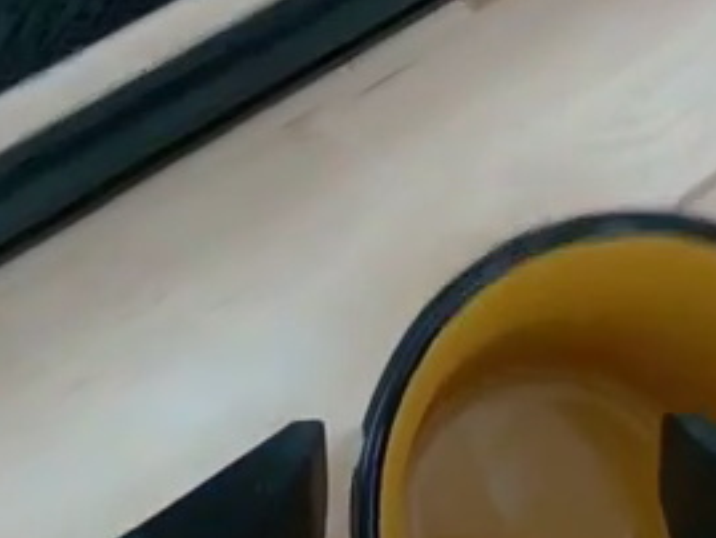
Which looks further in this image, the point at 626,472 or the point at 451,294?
the point at 626,472

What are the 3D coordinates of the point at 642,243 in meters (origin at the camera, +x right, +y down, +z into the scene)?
(0.057, -0.005, 0.170)

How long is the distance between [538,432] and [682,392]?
0.049 metres

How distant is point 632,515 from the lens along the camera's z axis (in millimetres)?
240

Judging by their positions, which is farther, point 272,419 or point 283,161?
point 283,161

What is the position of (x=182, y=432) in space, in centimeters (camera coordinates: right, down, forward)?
(-4.9, 4.6, 24.5)

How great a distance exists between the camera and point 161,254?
26.1 centimetres

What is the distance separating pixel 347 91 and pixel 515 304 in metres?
0.122

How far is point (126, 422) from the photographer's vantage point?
245 mm

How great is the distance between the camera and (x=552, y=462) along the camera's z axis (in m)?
0.243

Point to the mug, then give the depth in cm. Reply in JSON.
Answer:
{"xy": [618, 536], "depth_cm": 23.9}

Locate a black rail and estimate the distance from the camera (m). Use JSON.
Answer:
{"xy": [89, 118], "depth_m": 0.261}

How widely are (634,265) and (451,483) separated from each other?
0.093 m

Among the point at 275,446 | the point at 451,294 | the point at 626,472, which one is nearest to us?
the point at 275,446

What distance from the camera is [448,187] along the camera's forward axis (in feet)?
0.897

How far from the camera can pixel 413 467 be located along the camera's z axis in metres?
0.237

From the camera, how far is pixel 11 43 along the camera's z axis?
56.4cm

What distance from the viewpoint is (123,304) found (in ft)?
0.838

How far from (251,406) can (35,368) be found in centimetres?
6.2
